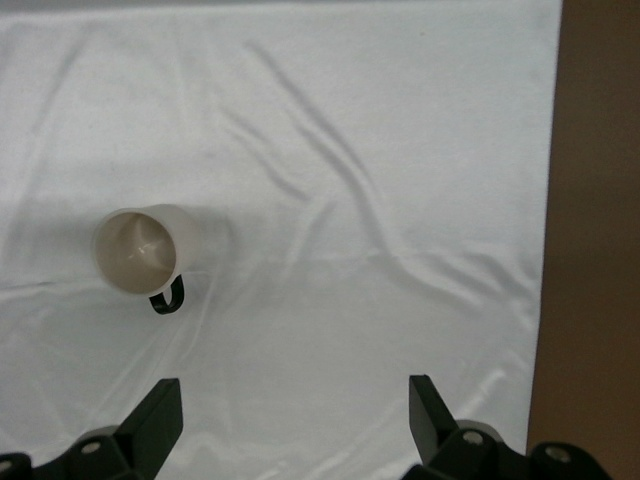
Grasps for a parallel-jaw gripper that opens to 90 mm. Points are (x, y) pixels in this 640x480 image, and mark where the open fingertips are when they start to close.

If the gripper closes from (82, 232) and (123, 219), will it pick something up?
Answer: No

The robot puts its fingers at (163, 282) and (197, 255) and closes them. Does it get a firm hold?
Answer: No

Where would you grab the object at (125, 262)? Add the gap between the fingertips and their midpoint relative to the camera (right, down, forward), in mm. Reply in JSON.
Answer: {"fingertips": [[161, 255], [199, 282]], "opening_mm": 50, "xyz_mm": [-156, 30, 424]}

